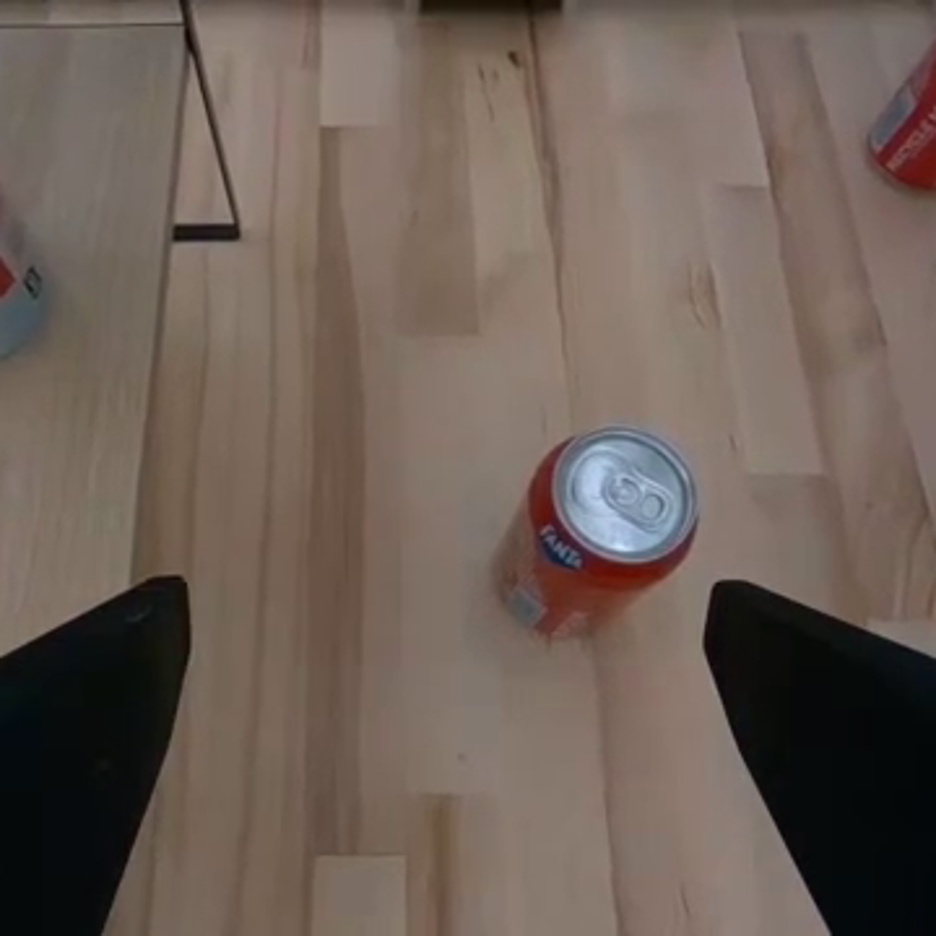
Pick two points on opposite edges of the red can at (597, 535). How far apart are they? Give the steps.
Physical size ~ 5.9 cm
Edge pixels: (543, 463), (638, 590)
Apparent size = sqrt((638 - 543)**2 + (590 - 463)**2) = 159 px
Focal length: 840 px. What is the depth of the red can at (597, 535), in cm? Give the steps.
Distance = focal length * physical size / apparent size = 840 * 5.9 / 159 = 31.2 cm
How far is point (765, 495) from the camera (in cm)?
44.3
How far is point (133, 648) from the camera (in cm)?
8.7
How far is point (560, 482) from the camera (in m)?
0.317
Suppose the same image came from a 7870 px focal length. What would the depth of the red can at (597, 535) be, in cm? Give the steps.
Distance = focal length * physical size / apparent size = 7870 * 5.9 / 159 = 292.0 cm
